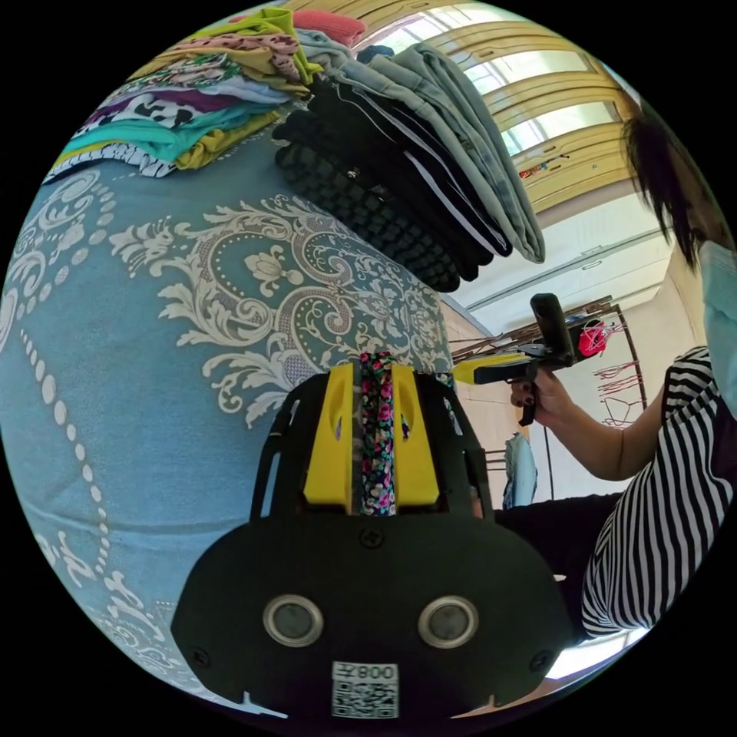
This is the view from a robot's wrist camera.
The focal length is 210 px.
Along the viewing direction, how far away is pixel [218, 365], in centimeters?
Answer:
18.3 cm
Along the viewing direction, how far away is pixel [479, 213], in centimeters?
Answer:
33.1 cm
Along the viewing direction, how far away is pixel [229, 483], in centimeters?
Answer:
16.4 cm
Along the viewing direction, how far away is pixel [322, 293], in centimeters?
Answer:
29.4 cm
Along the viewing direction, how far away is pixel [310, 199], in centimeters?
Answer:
31.0 cm
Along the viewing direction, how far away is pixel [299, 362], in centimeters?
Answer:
24.9 cm
